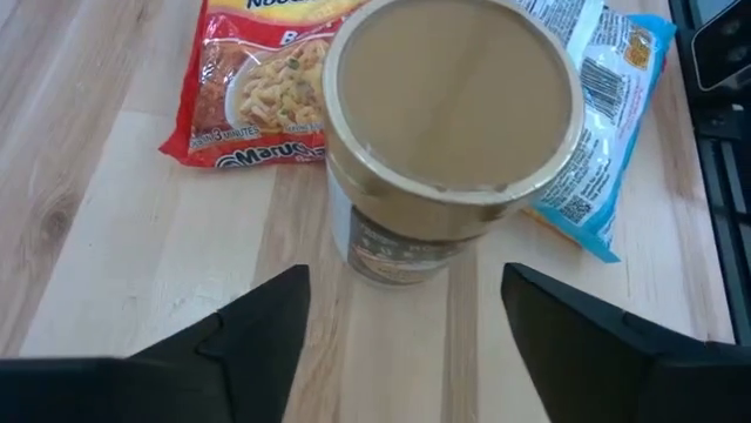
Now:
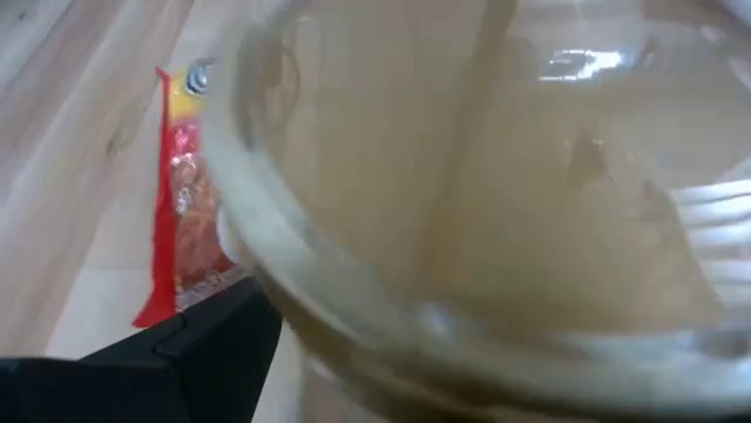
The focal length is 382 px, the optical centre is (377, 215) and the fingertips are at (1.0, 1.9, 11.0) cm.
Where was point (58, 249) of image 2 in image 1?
[102, 93]
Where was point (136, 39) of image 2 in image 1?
out of view
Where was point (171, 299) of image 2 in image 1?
[187, 139]
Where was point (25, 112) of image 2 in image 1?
out of view
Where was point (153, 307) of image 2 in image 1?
[175, 141]
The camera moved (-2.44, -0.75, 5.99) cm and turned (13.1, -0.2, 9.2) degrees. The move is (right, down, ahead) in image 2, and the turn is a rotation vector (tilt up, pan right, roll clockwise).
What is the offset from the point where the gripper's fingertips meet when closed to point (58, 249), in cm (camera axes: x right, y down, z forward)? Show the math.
Match in image 1: (102, 93)
Lens distortion: small
Without the rotation = (102, 93) rotated by (-13.1, 0.2, -9.2) degrees = (104, 227)
Shift in x = 104 - 58 = 46 px
Pixels from centre = 104 - 377 = -273 px
Depth = (focal length * move right - pixels from centre * move ahead) / shift = (382 * (-2.44) - (-273) * 5.99) / 46 = (-932.08 - (-1635.27)) / 46 = 703.19 / 46 = 15.3 cm
Right of the camera ~ -13.0 cm
Down from the camera ~ 1.4 cm
From the fingertips = (right, down, depth) - fingertips = (-13.0, 1.4, 15.3) - (1.0, 1.9, 11.0) = (-14.0, -0.5, 4.3) cm
Is that point where the fingertips would close? no
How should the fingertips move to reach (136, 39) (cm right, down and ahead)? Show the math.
Match in image 1: out of view, so can't triangulate
Depth ~ 22.9 cm
Right of the camera ~ -14.7 cm
Down from the camera ~ -10.7 cm
From the fingertips = (right, down, depth) - fingertips = (-14.7, -10.7, 22.9) - (1.0, 1.9, 11.0) = (-15.7, -12.6, 11.9) cm
Is that point where the fingertips would close? no
